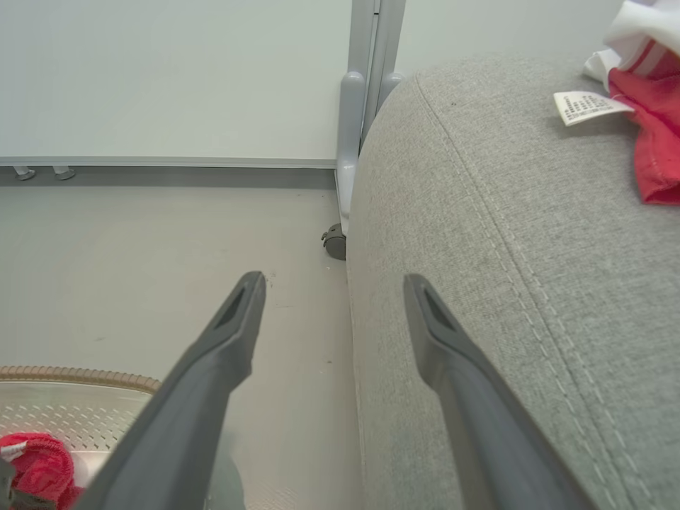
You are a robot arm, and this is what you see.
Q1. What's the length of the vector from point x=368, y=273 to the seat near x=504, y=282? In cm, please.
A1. Approximately 13.8 cm.

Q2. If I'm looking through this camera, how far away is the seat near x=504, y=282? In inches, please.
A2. 5.9 in, roughly.

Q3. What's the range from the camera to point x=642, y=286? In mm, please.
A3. 125 mm from the camera.

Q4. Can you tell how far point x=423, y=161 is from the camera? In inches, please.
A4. About 9.2 in from the camera.

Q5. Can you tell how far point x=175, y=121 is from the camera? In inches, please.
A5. Somewhere near 23.6 in.

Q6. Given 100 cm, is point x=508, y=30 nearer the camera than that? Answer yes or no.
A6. Yes.

